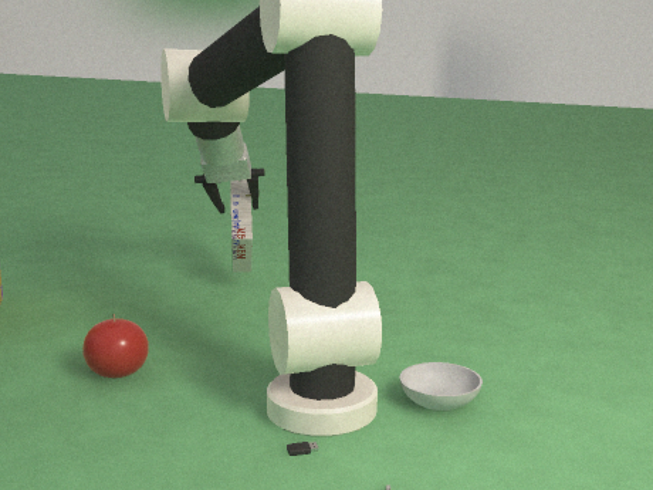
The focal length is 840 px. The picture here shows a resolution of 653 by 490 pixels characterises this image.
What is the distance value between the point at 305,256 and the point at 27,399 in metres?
0.396

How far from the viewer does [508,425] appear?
0.991 metres

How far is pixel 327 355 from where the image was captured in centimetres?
95.3

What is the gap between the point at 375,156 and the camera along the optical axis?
2935 mm

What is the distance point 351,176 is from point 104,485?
1.358 ft

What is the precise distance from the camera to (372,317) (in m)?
0.960

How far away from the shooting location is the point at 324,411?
0.954 metres

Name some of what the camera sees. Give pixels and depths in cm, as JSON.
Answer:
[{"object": "bowl", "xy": [440, 384], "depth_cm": 108.4}]

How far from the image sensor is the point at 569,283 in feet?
5.097

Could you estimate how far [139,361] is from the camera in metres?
1.104

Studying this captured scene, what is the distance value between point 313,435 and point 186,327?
404 mm

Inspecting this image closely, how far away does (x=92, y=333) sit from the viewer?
109.7cm

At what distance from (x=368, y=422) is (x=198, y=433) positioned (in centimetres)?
19.6

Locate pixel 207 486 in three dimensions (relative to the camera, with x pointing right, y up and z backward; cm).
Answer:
(-12.0, -24.6, -86.2)

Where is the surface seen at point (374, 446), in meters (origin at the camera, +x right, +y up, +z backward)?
(0.054, -0.228, -0.941)
